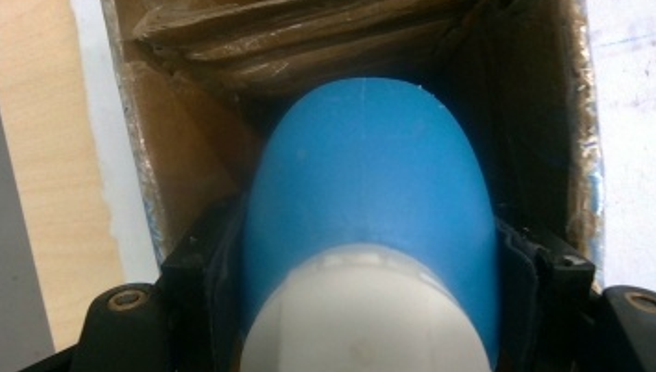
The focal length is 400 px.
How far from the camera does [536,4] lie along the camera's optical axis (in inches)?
3.66

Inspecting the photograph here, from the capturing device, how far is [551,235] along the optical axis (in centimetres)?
7.8

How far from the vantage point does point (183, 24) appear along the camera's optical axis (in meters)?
0.101

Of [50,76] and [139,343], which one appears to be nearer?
[139,343]

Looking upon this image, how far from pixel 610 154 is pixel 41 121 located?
15.51 inches

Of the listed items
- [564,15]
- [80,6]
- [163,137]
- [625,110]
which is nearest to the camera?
[564,15]

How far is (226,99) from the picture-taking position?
0.155 m

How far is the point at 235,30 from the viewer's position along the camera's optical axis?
0.114m

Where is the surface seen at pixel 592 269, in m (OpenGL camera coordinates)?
(0.045, -0.014, -0.068)

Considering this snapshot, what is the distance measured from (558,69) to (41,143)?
13.56 inches

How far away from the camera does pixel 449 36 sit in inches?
5.85

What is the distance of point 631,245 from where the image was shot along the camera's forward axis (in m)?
0.245

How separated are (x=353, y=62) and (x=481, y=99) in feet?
0.181

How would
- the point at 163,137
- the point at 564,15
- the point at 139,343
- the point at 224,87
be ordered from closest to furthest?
1. the point at 139,343
2. the point at 564,15
3. the point at 163,137
4. the point at 224,87

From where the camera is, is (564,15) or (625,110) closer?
(564,15)

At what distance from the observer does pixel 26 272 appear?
1.034 meters

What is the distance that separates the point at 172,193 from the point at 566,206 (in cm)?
9.3

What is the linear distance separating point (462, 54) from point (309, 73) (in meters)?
0.061

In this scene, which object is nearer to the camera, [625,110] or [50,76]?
[625,110]

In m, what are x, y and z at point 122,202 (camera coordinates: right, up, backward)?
(-0.147, -0.012, -0.282)

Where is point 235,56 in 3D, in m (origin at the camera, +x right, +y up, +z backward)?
(-0.031, 0.044, -0.136)

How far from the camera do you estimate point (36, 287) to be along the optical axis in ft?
3.388

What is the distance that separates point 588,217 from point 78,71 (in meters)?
0.330
